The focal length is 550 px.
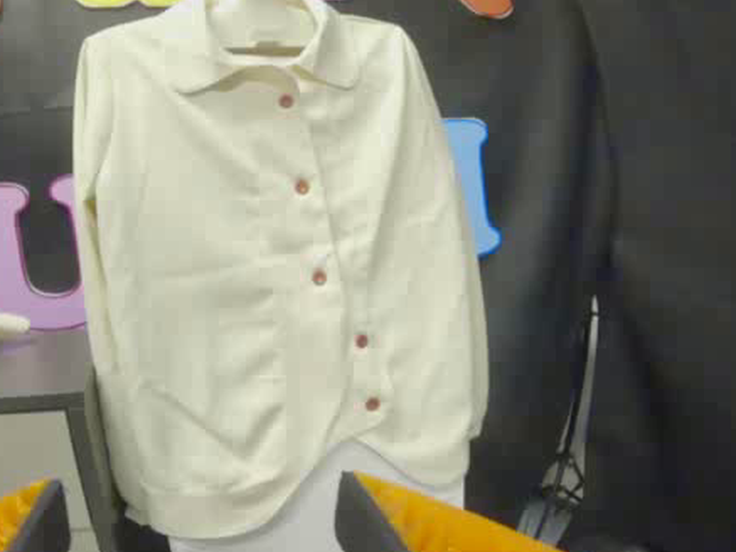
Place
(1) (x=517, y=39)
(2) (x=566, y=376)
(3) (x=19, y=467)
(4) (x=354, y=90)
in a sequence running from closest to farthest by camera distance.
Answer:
(3) (x=19, y=467)
(4) (x=354, y=90)
(1) (x=517, y=39)
(2) (x=566, y=376)

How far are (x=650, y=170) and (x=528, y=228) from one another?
1.092ft

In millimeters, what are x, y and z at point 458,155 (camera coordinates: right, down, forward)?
(188, -263, 1055)

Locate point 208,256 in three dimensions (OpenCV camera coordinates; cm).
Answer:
(-14.6, -2.0, 49.3)

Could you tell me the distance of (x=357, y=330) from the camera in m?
0.546

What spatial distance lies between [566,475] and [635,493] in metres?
0.259

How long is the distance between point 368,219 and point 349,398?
20.3 centimetres

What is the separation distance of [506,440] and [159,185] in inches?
41.11

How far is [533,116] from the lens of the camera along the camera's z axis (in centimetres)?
107.3

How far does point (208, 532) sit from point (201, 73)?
0.518m

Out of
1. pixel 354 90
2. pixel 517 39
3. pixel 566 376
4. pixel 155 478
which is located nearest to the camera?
pixel 155 478

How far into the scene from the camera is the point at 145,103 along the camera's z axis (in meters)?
0.475

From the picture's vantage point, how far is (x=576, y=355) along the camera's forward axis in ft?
4.108

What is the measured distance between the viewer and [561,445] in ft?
4.502

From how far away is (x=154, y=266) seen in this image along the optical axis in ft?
1.550

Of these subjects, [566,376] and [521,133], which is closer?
[521,133]

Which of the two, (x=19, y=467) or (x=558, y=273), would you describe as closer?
(x=19, y=467)

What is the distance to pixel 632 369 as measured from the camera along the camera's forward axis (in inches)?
46.96

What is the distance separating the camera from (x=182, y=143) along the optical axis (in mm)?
487

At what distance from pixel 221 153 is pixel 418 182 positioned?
0.695ft

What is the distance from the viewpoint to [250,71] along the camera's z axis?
497 mm

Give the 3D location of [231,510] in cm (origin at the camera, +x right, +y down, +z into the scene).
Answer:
(-11.8, 26.5, 48.4)
